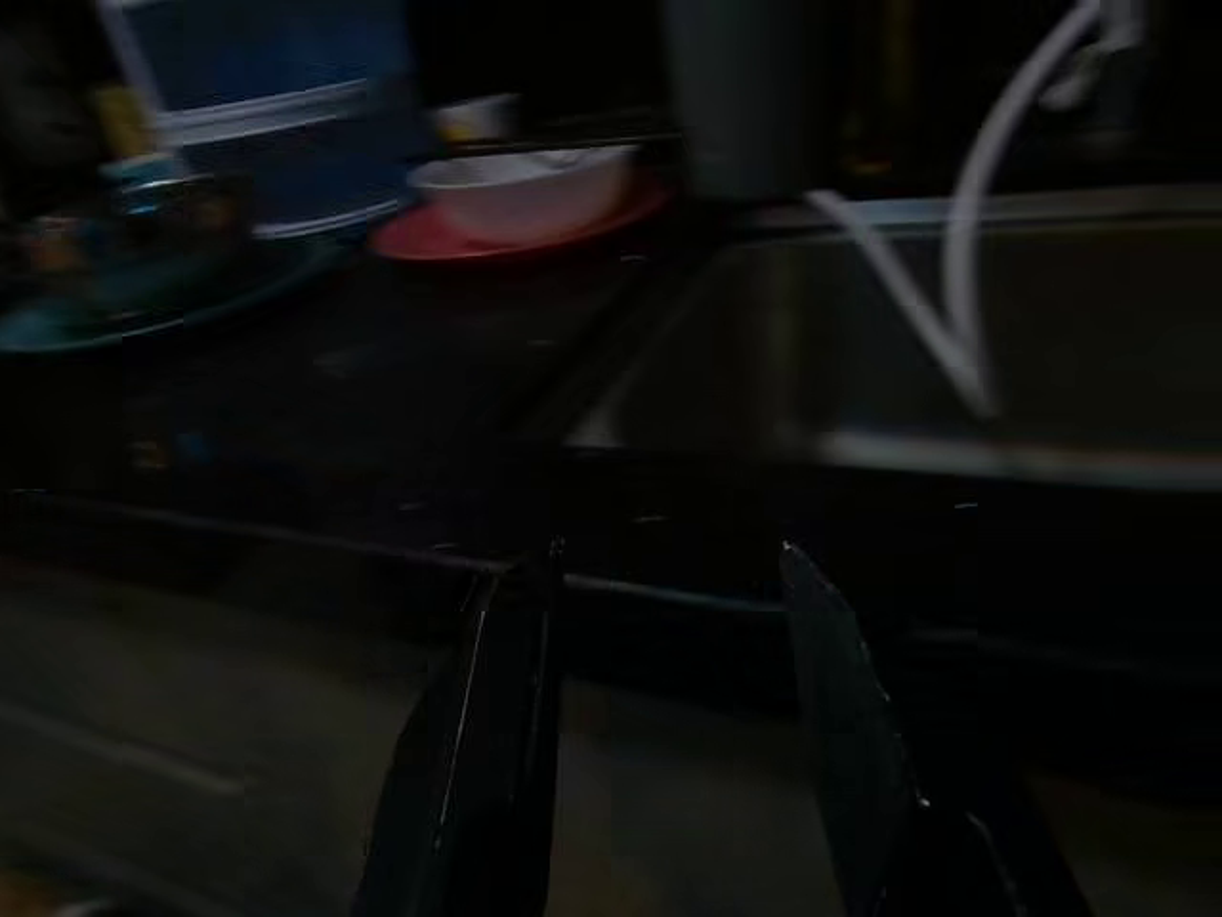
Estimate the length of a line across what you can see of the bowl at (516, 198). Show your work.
True size ≈ 12.9 cm
Edge pixels: (436, 205), (622, 190)
Apparent size = √((622 − 436)² + (205 − 190)²) = 187 px
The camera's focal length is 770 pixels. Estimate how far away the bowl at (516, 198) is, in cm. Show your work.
Distance from the camera = focal length × true size / apparent size = 770 × 12.9 / 187 = 53.1 cm
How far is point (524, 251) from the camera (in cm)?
48.8
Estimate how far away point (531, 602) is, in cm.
8.8
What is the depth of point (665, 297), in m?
0.492
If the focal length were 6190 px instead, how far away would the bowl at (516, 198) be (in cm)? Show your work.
Distance from the camera = focal length × true size / apparent size = 6190 × 12.9 / 187 = 427.0 cm
